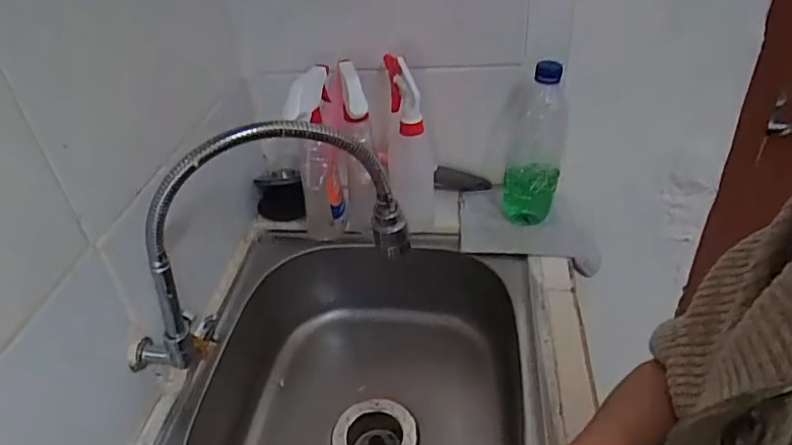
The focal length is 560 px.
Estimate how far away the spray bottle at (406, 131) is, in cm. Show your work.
Opposite edges: (401, 56), (414, 232)
Physical span ≈ 24.2 cm
Apparent span = √((414 − 401)² + (232 − 56)²) = 176 px
Distance = focal length × physical span ÷ apparent span = 560 × 24.2 ÷ 176 = 77.0 cm
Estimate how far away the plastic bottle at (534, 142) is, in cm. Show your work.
Opposite edges: (554, 60), (522, 225)
Physical span ≈ 22.6 cm
Apparent span = √((554 − 522)² + (225 − 60)²) = 168 px
Distance = focal length × physical span ÷ apparent span = 560 × 22.6 ÷ 168 = 75.3 cm
